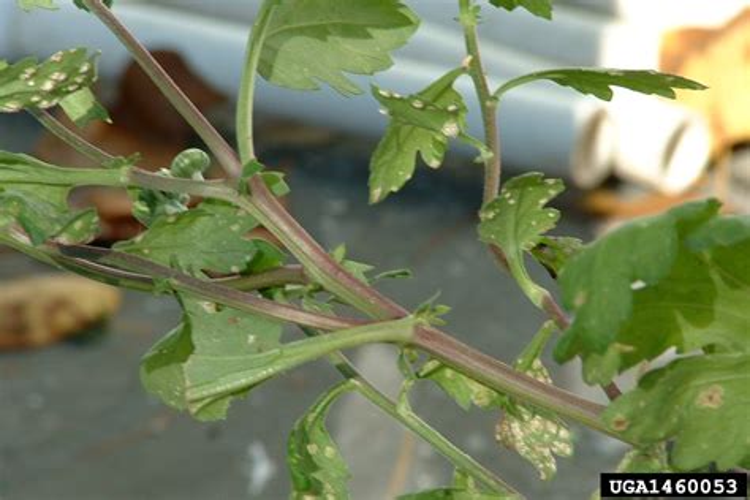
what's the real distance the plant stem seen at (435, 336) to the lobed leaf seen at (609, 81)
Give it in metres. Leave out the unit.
0.077
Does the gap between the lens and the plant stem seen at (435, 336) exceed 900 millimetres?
No.
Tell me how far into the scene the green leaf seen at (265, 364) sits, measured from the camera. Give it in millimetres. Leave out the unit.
444
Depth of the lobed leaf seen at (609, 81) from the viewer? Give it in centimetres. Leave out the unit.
47.2
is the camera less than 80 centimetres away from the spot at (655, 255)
Yes.
